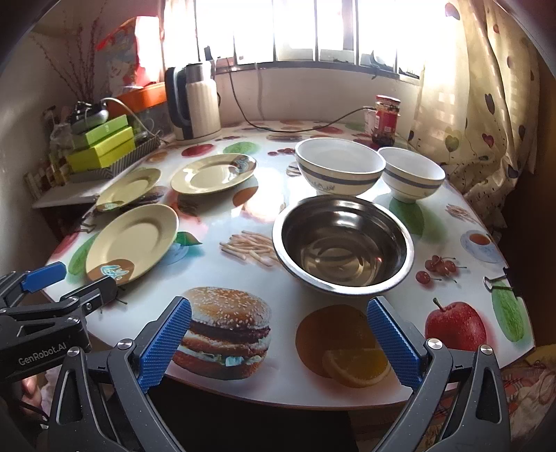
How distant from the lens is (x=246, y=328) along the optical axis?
6.33 inches

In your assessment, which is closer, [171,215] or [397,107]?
[171,215]

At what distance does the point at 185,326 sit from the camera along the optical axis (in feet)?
0.313

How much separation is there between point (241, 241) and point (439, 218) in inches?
11.25

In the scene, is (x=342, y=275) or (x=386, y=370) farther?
(x=342, y=275)

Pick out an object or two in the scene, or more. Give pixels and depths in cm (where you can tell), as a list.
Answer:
- steel bowl [342,244]: 21.7 cm
- large white bowl [339,167]
- red jar [384,119]: 42.9 cm
- small white bowl [412,176]: 22.4 cm

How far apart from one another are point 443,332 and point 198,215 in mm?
315

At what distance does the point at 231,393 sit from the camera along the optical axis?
12.1 cm

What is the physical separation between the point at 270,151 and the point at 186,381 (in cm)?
42.7

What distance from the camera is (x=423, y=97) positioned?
0.447 m

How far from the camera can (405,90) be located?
0.521 meters

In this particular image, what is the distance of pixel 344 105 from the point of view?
0.614 meters

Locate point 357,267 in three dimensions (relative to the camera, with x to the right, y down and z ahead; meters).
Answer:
(0.078, 0.030, 0.198)

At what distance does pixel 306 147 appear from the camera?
26.5cm

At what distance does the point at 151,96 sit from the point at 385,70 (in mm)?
797

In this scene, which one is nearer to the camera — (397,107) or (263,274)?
(263,274)

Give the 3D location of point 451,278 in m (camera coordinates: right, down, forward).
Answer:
(0.193, 0.047, 0.176)

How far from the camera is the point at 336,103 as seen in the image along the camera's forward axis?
61.3 centimetres
